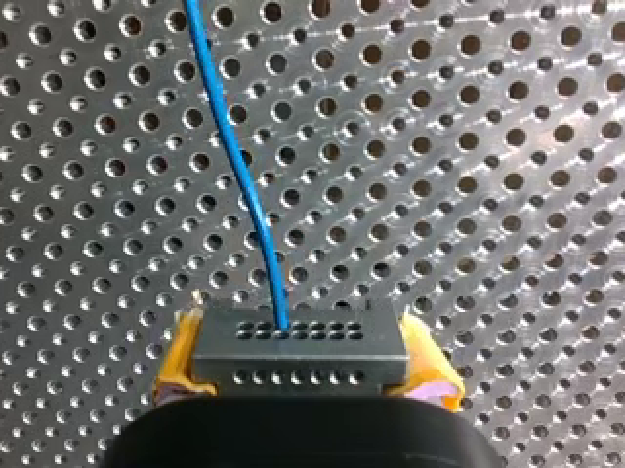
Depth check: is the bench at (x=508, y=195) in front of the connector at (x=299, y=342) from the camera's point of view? no
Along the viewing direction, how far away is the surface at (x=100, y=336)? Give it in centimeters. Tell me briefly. I'd estimate 31.0cm.
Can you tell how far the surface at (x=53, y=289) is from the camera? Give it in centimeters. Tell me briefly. It's about 29.6cm away.
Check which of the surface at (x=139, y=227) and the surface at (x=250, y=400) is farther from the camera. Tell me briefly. The surface at (x=139, y=227) is farther.
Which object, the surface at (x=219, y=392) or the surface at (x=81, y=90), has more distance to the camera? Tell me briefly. Looks like the surface at (x=81, y=90).
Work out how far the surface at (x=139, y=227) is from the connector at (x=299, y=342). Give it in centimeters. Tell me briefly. 18.9cm or so.
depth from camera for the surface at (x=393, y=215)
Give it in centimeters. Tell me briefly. About 27.6cm.
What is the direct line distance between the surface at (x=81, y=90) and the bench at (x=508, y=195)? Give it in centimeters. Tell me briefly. Just about 19.7cm.
